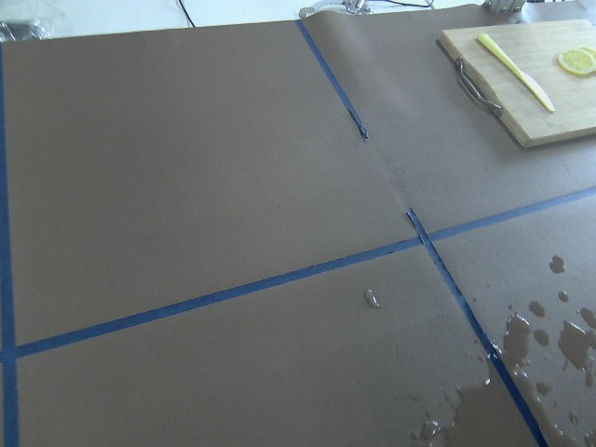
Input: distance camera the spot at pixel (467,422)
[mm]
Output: Approx. 378 millimeters.
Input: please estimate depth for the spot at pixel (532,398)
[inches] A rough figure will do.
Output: Approx. 16 inches.
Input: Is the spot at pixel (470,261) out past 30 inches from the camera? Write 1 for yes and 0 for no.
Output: 0
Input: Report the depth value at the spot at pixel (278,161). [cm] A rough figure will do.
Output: Approx. 50 centimeters.
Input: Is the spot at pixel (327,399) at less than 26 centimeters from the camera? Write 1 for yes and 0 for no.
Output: 0
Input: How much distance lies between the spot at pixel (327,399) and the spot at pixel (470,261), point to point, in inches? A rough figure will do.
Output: Approx. 9 inches.
